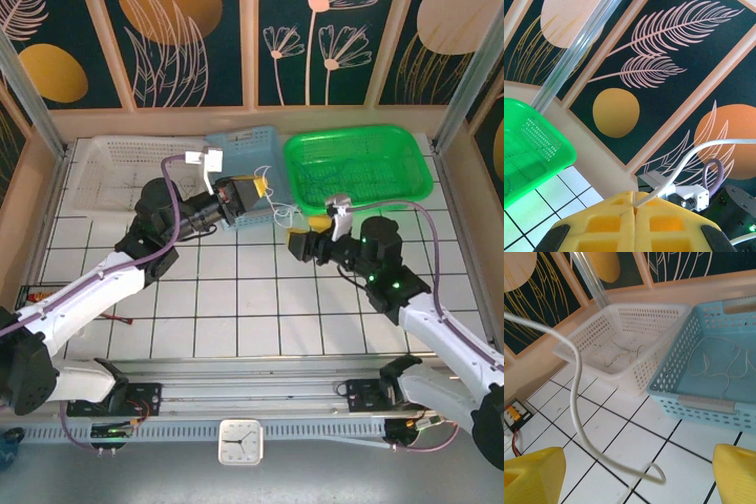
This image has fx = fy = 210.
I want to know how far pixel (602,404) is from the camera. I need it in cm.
50.7 cm.

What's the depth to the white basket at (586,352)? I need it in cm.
68.3 cm.

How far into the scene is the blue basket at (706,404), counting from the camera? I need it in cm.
28.4 cm.

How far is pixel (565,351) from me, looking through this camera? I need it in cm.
62.6 cm.

